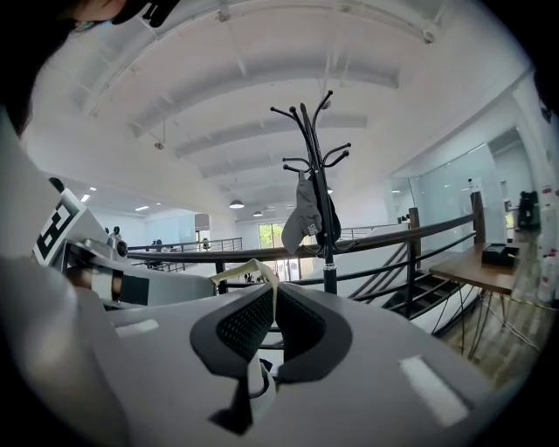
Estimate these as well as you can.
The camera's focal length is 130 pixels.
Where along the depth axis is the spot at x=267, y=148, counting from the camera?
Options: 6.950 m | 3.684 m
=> 3.684 m
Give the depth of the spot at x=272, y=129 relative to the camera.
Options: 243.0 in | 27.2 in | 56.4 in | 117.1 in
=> 117.1 in
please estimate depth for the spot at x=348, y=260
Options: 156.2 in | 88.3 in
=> 88.3 in
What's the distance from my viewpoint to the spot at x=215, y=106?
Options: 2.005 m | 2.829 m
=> 2.005 m
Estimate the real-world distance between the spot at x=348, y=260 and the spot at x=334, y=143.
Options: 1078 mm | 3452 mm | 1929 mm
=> 3452 mm
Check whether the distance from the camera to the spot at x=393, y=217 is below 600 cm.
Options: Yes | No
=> Yes
